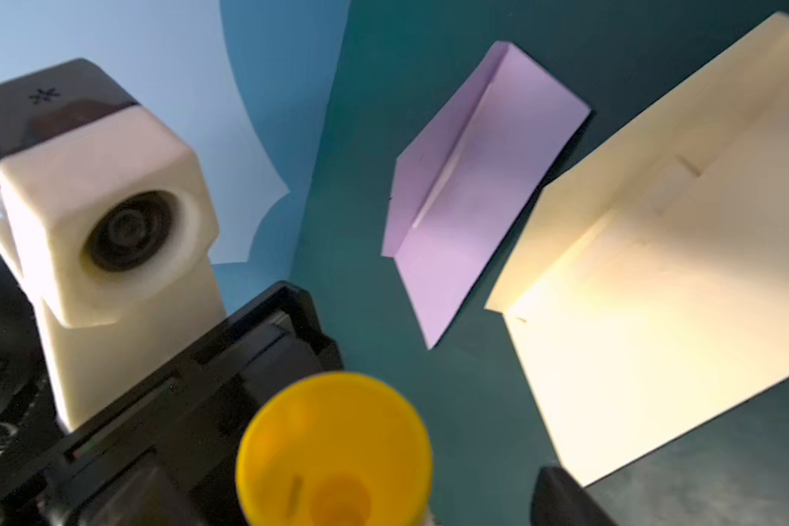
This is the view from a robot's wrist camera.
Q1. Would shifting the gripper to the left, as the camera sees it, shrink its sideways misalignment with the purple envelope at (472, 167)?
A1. No.

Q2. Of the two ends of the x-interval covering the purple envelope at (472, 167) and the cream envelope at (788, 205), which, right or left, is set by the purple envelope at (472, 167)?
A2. Left.

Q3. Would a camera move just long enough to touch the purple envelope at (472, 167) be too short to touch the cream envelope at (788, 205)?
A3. No.

